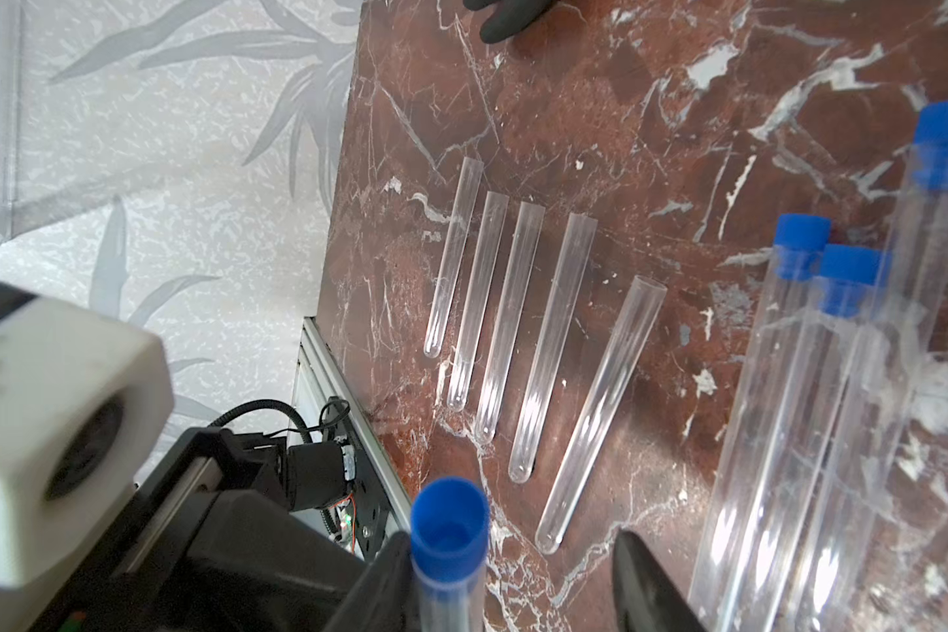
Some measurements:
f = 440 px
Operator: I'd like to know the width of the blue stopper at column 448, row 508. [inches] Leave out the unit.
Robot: 0.6
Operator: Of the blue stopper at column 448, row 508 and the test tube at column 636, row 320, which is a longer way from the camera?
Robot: test tube
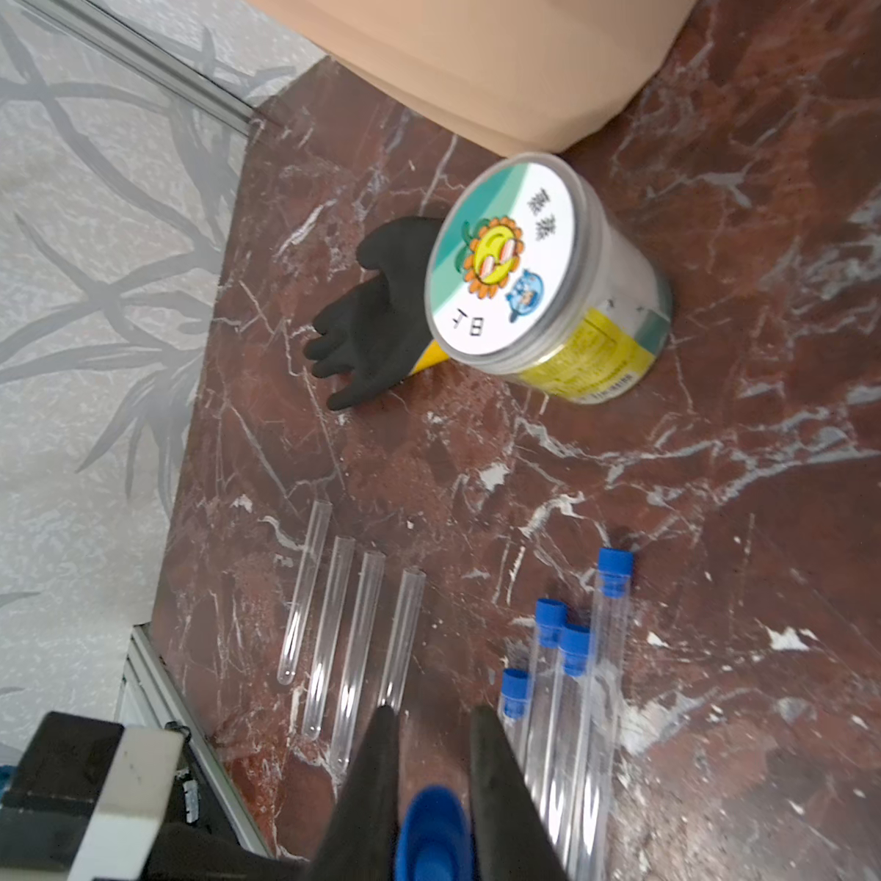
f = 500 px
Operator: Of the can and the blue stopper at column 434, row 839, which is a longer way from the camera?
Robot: can
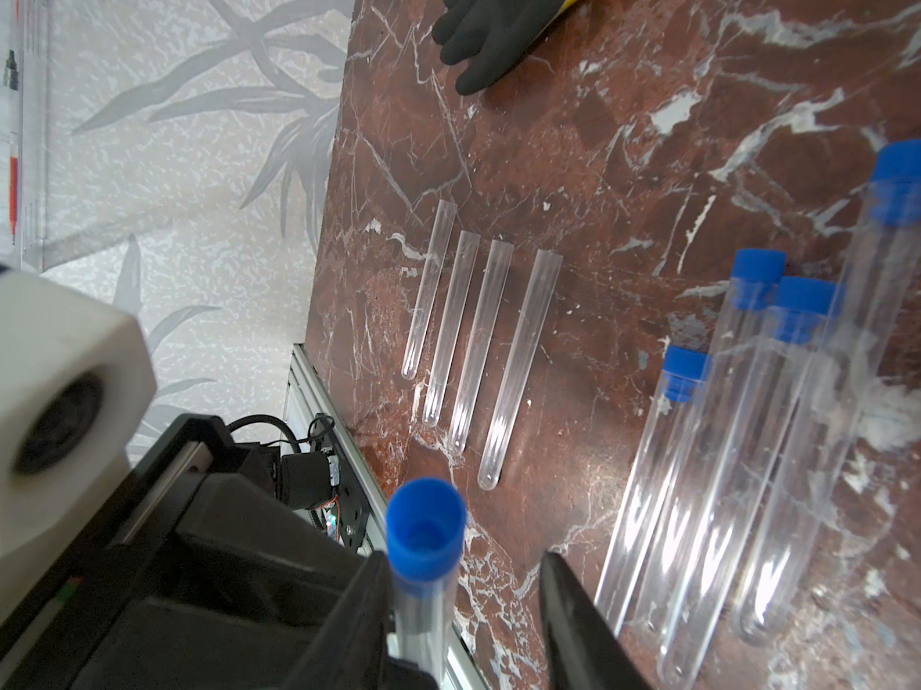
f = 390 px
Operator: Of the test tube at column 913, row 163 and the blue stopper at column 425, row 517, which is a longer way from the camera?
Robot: test tube
